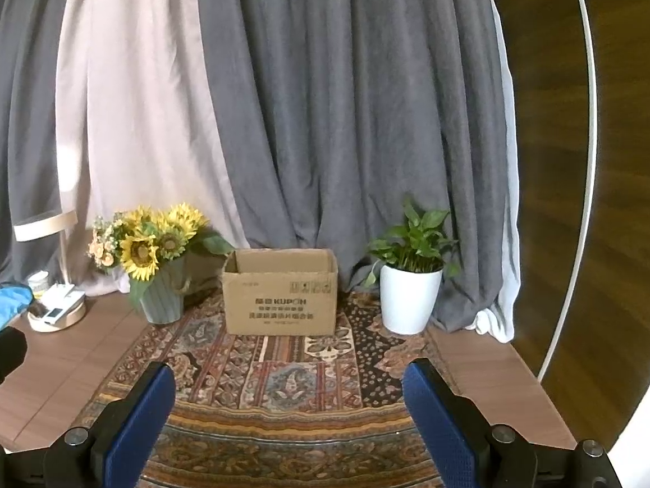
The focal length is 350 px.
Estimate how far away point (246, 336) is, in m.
0.73
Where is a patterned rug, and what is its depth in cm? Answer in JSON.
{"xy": [289, 445], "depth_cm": 45.3}
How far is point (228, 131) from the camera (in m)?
0.76
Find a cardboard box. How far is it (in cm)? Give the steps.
Location: (274, 291)
Opposite edges: (223, 292), (337, 292)
Span in pixels = 337 − 223 = 114 px
True span ≈ 22.7 cm
Distance from the camera = focal length × true span ÷ span in pixels = 350 × 22.7 ÷ 114 = 69.7 cm
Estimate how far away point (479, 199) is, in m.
0.61
